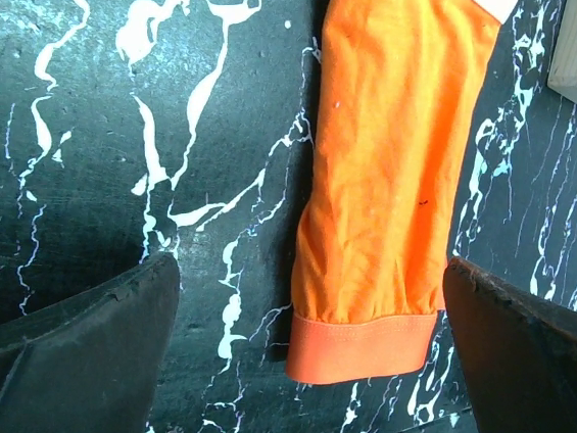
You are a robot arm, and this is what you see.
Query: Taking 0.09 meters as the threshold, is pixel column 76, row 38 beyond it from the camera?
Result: Yes.
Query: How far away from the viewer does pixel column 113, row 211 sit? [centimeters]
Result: 15 centimeters.
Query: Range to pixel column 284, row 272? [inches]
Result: 8 inches.
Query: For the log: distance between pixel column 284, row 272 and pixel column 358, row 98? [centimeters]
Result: 8 centimeters.
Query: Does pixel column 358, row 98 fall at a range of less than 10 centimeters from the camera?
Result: No.
